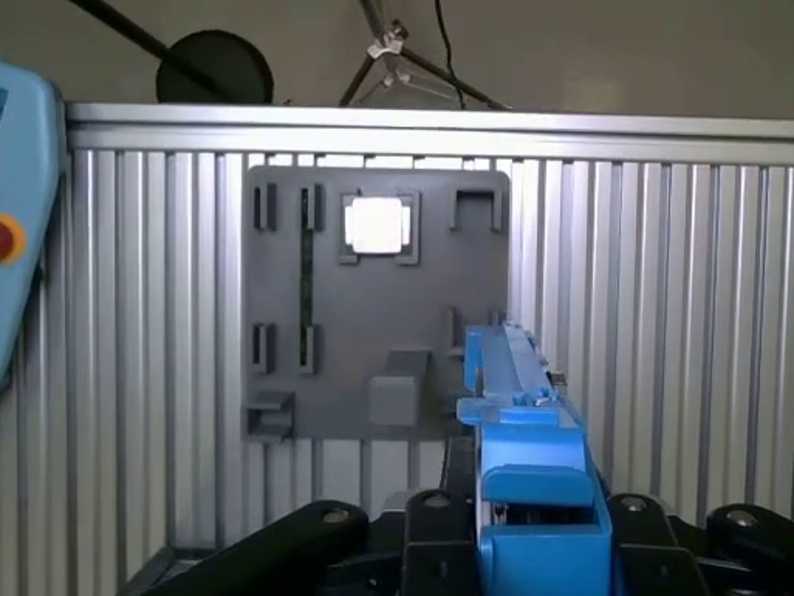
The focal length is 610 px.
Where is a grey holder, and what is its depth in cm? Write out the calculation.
Location: (372, 267)
Edge pixels: (376, 171), (376, 437)
Size in the image = 437 - 171 = 266 px
Real size ≈ 21.2 cm
Distance = focal length * real size / size in the image = 610 * 21.2 / 266 = 48.6 cm
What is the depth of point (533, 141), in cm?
48.6
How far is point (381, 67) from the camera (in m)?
1.24
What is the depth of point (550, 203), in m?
0.49
